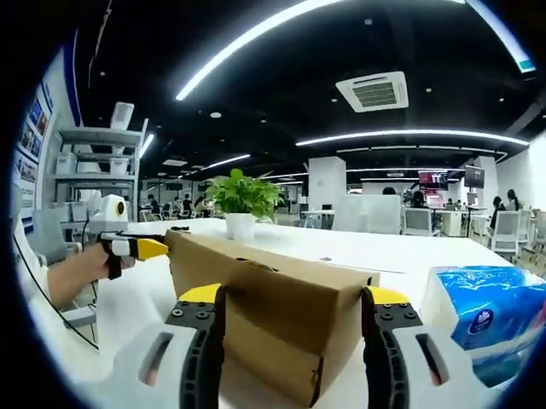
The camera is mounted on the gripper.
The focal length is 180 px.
Estimate the distance between the camera and the spot at pixel (225, 120). Use m. Answer in JSON.

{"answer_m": 3.24}

I want to know how far the spot at pixel (377, 292) is from the camera. Use m. Answer in JSON.

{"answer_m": 0.09}

So how far away from us is the spot at pixel (436, 164) in this picture in m? Answer in JSON.

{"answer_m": 4.26}

What distance is the spot at pixel (383, 180) from the camera at in m? Answer in JSON.

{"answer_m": 5.19}

What's the z-distance of the spot at pixel (302, 138) from the camera in m? Answer in JSON.

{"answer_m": 4.20}

Judge whether the spot at pixel (284, 77) lies more than 0.9 m away from the camera. Answer in JSON.

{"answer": true}

I need to know: is the spot at pixel (410, 228) over 4 m from the camera? Answer in JSON.

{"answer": false}

